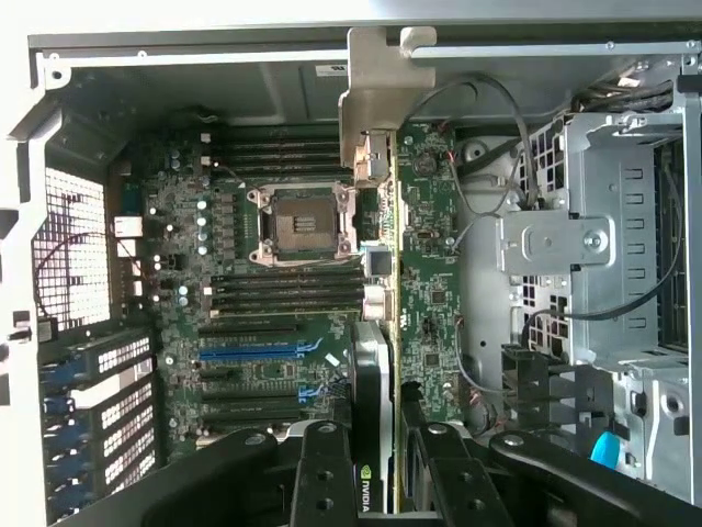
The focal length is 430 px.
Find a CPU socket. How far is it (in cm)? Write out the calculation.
Position in the image: (305, 219)
Edges: (258, 225), (351, 223)
Span in the image = sqrt((351 - 258)^2 + (225 - 223)^2) = 93 px
Real span: about 8.6 cm
Distance from the camera = focal length * real span / span in the image = 430 * 8.6 / 93 = 39.8 cm
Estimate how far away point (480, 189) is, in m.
0.422
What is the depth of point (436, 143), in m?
0.404
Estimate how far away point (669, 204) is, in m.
0.329
